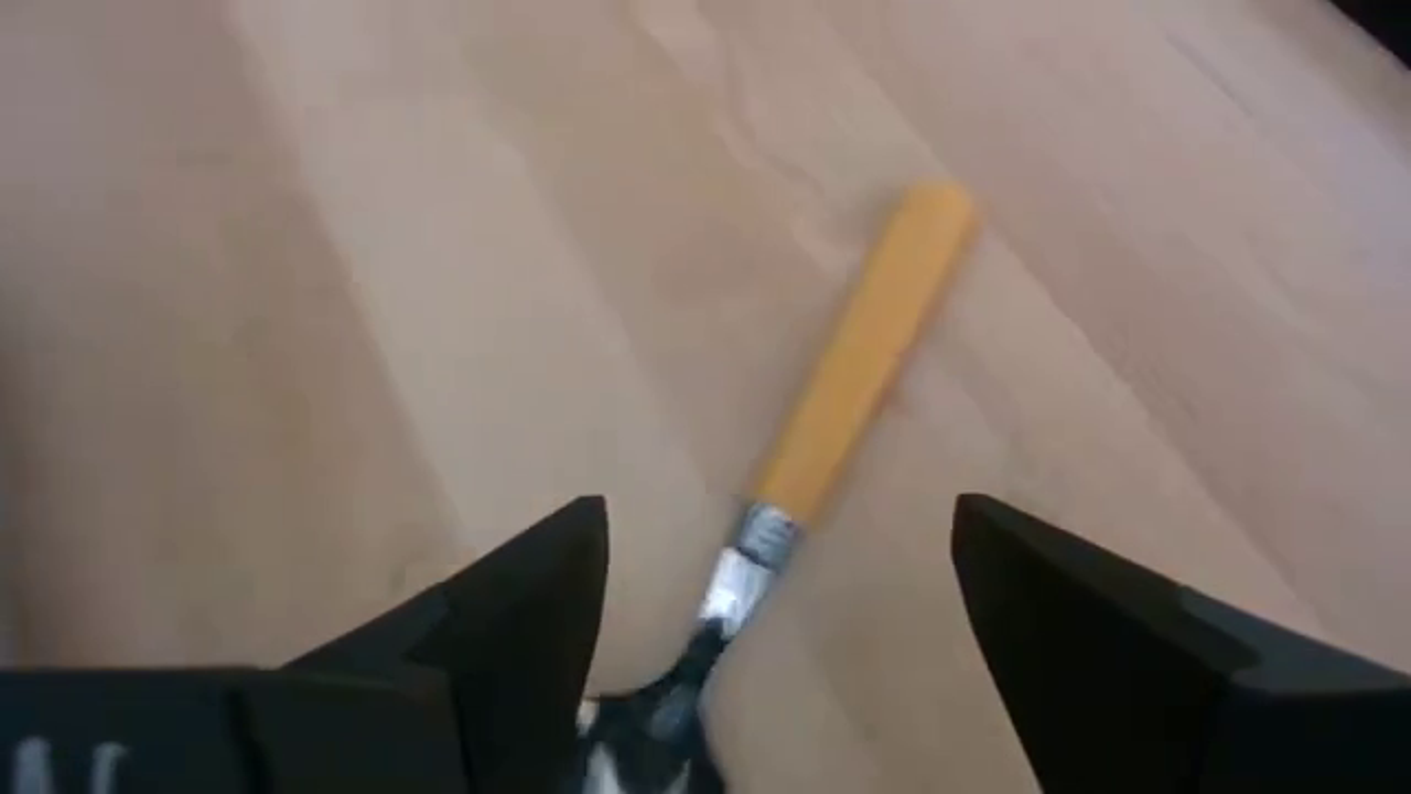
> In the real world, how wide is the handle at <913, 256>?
Around 16 millimetres
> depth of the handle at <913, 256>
Around 168 millimetres
